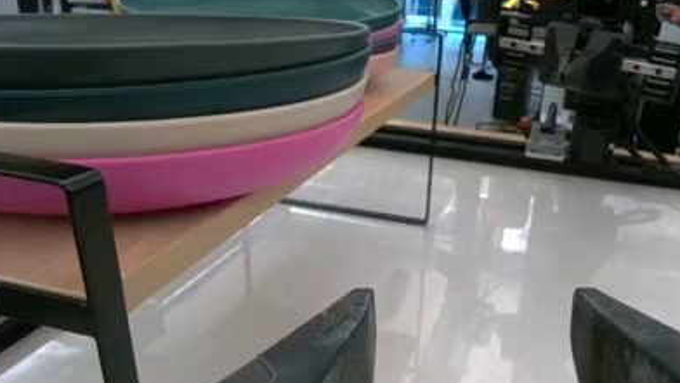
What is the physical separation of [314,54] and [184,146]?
0.180 feet

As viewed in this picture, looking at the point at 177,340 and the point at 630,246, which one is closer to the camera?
the point at 177,340

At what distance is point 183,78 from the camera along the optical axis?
0.580 ft

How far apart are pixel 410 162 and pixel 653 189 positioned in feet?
1.04

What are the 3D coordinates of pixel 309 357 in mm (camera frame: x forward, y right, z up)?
(76, -4, -23)

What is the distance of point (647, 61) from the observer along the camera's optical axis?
513 millimetres

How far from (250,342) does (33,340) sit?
0.14 meters

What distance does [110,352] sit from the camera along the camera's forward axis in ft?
0.54

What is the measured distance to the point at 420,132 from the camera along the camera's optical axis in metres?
0.83

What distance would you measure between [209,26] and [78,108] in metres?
0.14

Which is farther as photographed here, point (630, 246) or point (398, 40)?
point (630, 246)

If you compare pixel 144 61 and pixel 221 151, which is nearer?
pixel 144 61

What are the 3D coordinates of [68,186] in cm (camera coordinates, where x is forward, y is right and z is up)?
(14.7, -6.5, 0.1)

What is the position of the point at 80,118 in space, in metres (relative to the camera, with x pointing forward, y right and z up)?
(0.171, -0.072, 0.020)

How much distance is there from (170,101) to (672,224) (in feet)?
1.86

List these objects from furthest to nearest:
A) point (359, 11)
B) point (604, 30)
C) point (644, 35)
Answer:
point (644, 35)
point (604, 30)
point (359, 11)

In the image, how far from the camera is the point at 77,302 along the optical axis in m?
0.16

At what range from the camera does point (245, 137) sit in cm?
19.8

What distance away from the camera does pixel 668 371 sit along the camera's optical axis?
6.4cm

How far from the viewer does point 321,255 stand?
504 millimetres

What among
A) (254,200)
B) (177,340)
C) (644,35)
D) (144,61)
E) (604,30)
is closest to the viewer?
(144,61)

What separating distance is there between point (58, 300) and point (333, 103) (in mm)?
113

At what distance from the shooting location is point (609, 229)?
1.819 feet
